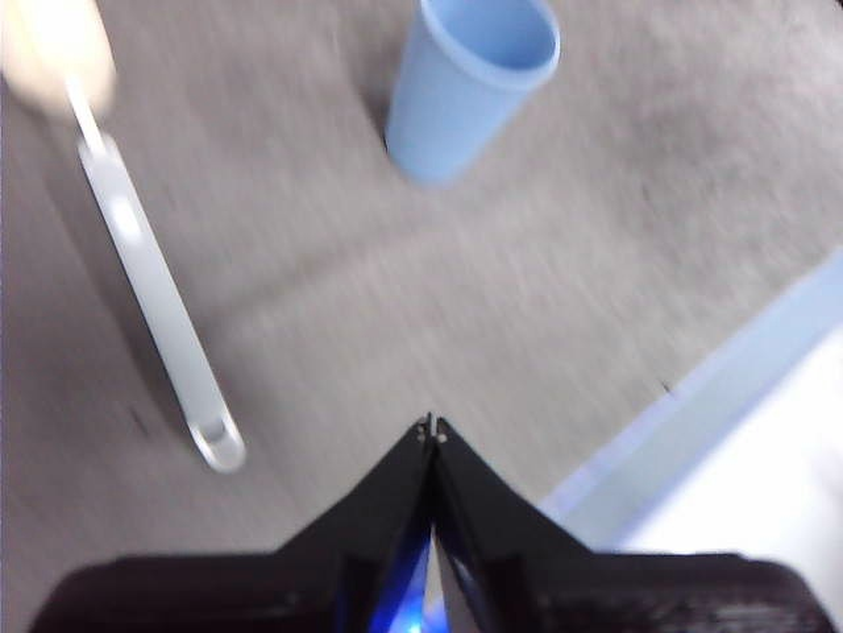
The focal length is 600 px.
In the real world, how long is the brush handle, in m?
0.176m
Distance of the brush handle @ x=212, y=427 relative to the cup @ x=455, y=106, in m?
0.212m
